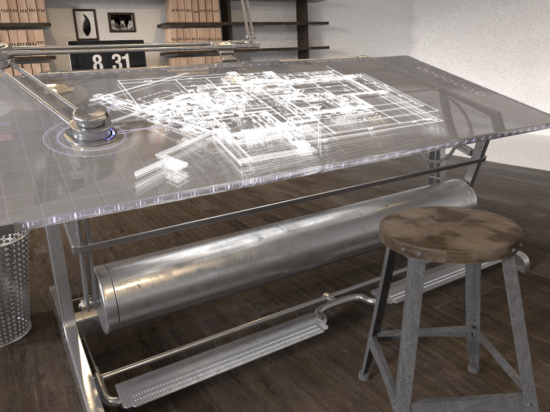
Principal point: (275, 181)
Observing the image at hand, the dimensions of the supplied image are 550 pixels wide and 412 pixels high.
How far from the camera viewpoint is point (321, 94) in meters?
1.86

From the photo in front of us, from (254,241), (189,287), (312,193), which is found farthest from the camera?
(312,193)

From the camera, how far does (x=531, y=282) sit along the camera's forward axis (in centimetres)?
191

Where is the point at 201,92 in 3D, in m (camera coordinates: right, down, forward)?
(-0.27, -0.32, 1.72)

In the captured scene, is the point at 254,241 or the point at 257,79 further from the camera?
the point at 257,79

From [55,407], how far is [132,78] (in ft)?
3.66

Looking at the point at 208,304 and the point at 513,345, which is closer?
the point at 513,345

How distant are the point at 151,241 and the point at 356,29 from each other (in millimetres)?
4498

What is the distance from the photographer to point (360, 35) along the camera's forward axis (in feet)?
20.1

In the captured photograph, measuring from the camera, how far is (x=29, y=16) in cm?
400

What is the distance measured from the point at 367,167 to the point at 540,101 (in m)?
2.47

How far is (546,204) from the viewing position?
286cm

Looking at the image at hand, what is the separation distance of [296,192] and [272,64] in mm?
1421

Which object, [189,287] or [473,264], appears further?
[189,287]

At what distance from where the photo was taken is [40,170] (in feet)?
3.74

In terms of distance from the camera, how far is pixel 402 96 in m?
1.95

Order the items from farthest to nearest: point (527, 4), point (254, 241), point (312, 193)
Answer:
point (527, 4) > point (312, 193) > point (254, 241)

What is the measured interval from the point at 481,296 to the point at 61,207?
1.53 metres

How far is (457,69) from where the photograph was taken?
5993mm

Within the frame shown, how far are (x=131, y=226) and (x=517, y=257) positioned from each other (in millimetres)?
2067

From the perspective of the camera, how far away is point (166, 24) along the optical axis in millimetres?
4577

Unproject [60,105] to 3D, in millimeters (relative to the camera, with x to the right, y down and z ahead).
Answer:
(-668, -237, 1485)

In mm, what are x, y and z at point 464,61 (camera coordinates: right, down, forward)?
(2351, -1484, 5889)
